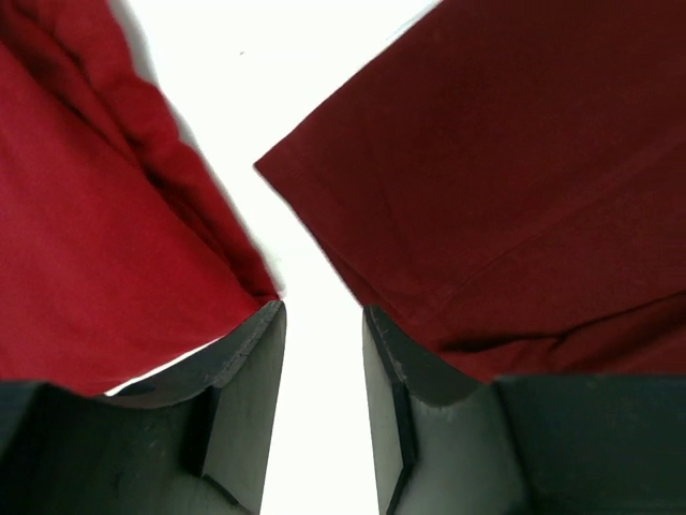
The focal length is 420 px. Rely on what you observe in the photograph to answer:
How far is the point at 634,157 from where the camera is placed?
18.3cm

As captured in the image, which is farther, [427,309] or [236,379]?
[427,309]

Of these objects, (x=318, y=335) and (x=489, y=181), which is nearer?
(x=489, y=181)

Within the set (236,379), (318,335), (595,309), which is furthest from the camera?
(318,335)

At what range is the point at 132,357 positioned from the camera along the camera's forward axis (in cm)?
23.2

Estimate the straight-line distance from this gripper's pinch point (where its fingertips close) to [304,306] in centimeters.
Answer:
10.0

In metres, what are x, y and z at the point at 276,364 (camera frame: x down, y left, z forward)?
(0.033, 0.021, 0.138)

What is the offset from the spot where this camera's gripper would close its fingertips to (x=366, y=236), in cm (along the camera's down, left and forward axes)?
(-3.1, -1.9, 6.4)

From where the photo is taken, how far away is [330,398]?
0.276 metres

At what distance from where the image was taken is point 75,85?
187mm

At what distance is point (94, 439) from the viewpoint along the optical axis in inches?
1.62

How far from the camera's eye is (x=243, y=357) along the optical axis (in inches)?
3.68

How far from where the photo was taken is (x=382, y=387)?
0.295ft

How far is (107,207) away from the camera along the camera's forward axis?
0.612ft

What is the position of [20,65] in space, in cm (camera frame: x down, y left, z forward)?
(-8.2, 13.1, 17.1)

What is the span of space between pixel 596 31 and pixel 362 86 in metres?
0.095

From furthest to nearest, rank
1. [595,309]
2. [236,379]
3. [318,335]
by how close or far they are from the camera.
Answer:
[318,335] > [595,309] > [236,379]

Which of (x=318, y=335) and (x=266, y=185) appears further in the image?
(x=318, y=335)

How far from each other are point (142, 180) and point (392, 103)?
119mm

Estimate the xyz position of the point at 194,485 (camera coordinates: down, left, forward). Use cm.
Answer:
(3.5, 2.3, 6.5)

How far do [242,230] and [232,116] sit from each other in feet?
0.194

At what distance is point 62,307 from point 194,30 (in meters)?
0.157

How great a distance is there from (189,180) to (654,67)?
0.210 meters

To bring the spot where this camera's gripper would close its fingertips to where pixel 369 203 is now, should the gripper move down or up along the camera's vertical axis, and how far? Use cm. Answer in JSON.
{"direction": "up", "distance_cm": 4.7}

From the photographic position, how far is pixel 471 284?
0.220 metres

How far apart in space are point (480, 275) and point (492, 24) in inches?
4.52

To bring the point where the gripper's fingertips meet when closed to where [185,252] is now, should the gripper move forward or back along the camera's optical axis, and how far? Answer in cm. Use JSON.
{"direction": "forward", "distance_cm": 5.0}
